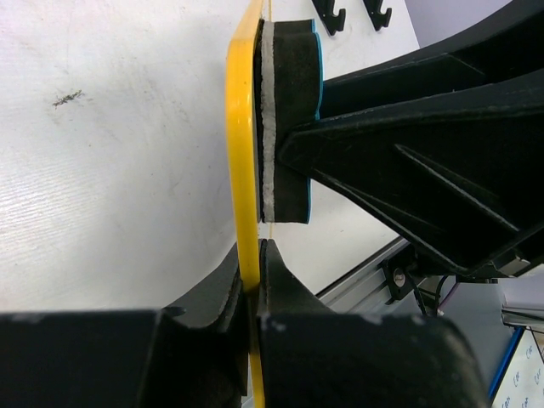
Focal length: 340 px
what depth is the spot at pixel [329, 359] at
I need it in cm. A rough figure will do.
3

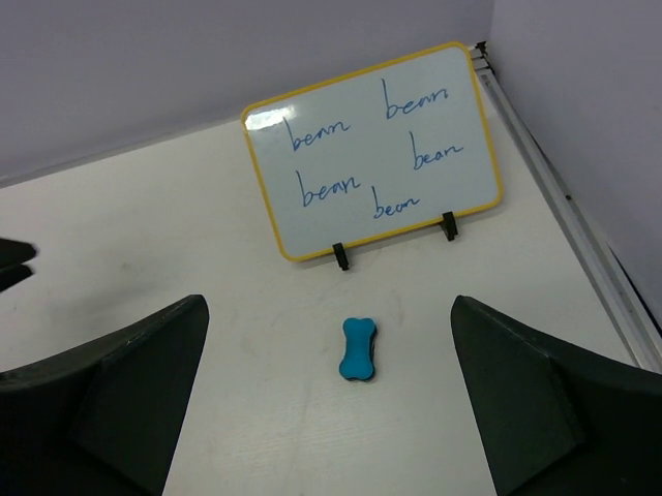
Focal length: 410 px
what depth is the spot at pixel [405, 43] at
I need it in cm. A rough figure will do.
70

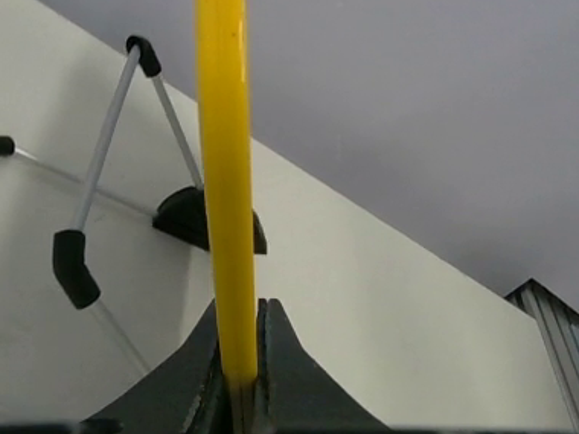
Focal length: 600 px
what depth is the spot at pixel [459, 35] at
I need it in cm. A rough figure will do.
52

